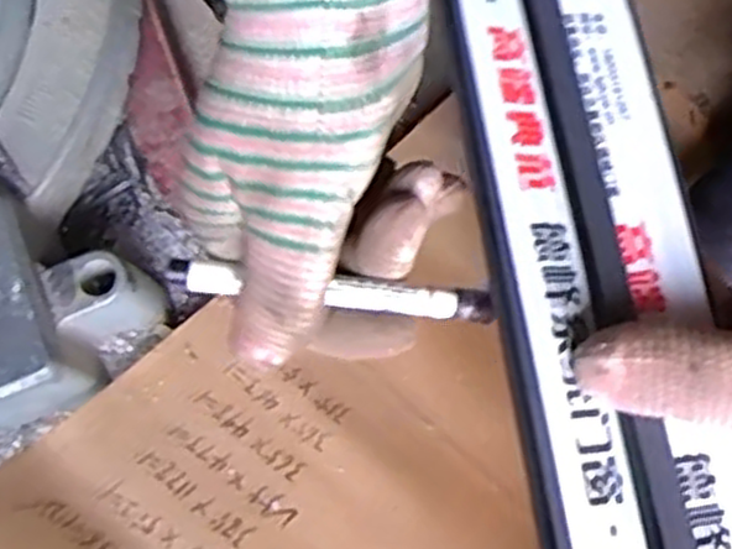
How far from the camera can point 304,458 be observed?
0.396m

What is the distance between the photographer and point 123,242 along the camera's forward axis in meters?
0.454

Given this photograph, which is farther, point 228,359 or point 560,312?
point 228,359

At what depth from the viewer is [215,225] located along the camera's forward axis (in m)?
0.293

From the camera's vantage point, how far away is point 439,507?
15.62 inches

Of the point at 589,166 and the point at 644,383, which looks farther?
the point at 589,166

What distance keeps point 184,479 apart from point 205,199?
14.8cm

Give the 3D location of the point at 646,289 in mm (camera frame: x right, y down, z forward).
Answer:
(88, 5, 287)

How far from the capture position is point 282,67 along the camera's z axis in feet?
0.845

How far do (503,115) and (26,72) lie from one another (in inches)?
9.47

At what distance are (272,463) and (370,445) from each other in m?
0.044

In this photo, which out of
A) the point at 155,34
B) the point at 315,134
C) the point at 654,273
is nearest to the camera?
the point at 315,134

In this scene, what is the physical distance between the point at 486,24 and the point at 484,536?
0.213 metres

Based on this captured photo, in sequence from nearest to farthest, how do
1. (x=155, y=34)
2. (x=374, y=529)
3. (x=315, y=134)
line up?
1. (x=315, y=134)
2. (x=374, y=529)
3. (x=155, y=34)

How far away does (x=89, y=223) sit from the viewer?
0.454 m

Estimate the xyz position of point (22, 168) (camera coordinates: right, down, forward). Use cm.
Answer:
(-15.3, -4.7, 41.1)

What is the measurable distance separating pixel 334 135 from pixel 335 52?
0.91 inches

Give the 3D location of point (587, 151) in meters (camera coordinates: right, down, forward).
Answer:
(0.074, -0.041, 0.302)

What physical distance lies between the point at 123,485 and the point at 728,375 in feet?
0.801

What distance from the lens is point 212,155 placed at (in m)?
0.274

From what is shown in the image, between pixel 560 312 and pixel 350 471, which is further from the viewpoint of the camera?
pixel 350 471

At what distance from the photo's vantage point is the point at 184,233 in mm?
456

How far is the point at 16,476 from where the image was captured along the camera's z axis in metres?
0.365
